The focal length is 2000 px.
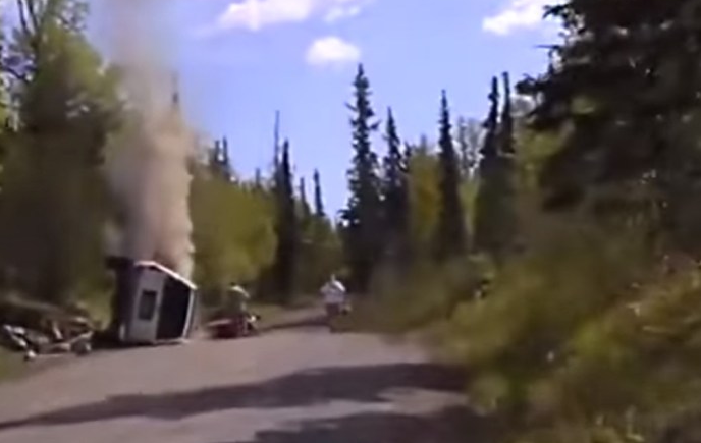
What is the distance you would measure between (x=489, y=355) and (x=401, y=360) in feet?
12.0

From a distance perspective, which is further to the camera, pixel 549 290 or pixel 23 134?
pixel 23 134

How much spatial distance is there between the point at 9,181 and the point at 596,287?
19.6 metres

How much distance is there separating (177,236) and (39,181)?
13369mm

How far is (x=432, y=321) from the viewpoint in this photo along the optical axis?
27804 mm

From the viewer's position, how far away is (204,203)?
61.3 meters

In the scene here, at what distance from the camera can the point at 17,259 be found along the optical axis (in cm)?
3921

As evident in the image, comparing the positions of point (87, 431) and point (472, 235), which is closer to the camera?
point (87, 431)

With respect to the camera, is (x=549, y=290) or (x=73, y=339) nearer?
(x=549, y=290)

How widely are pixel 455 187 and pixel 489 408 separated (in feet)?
36.9

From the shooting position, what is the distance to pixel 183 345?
44939 mm

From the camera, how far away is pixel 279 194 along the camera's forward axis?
71325 millimetres

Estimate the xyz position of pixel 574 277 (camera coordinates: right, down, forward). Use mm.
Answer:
(2855, 715, 25520)

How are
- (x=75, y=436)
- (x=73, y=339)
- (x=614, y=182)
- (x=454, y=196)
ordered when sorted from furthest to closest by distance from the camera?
(x=73, y=339), (x=454, y=196), (x=614, y=182), (x=75, y=436)

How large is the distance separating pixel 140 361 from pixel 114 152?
8.00 meters

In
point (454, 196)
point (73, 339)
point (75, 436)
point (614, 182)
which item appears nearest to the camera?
point (75, 436)

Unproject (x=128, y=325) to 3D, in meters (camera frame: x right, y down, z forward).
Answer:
(-5.15, 2.42, 46.51)

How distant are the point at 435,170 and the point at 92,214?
865 centimetres

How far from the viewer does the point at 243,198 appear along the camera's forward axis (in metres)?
67.5

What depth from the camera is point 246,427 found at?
71.5ft

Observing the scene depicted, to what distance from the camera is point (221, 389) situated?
2767cm

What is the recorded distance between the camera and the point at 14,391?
2913 centimetres

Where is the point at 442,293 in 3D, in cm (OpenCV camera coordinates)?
(125, 98, 2720)
